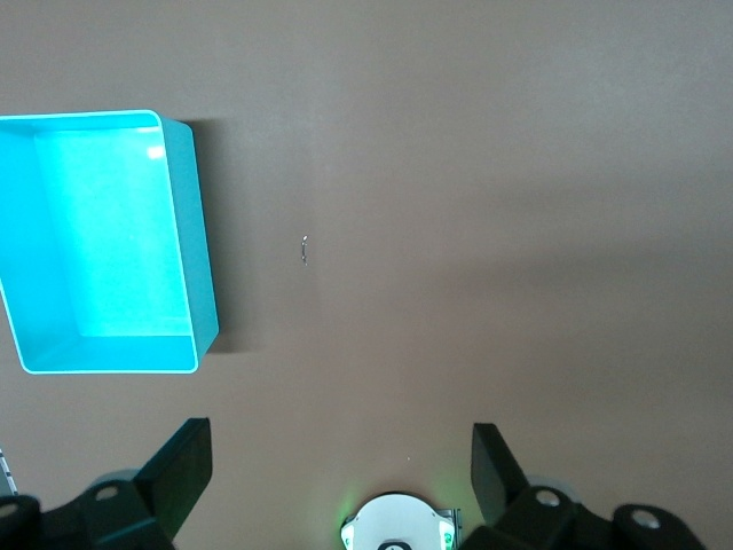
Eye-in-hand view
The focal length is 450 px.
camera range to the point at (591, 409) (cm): 68
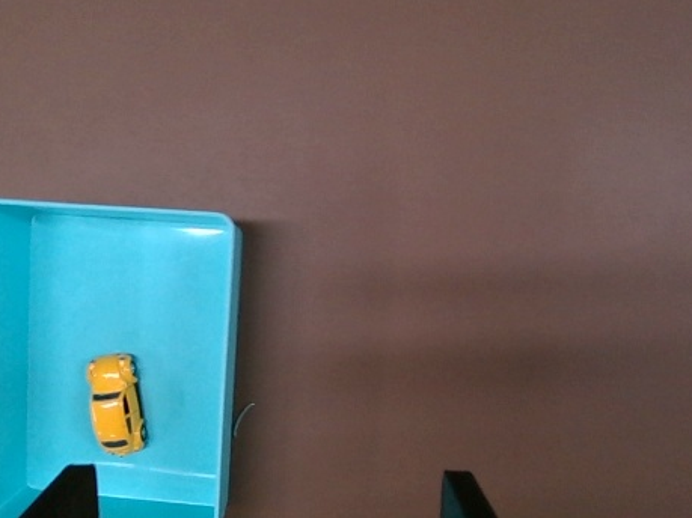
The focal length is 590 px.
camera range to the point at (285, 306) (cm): 59
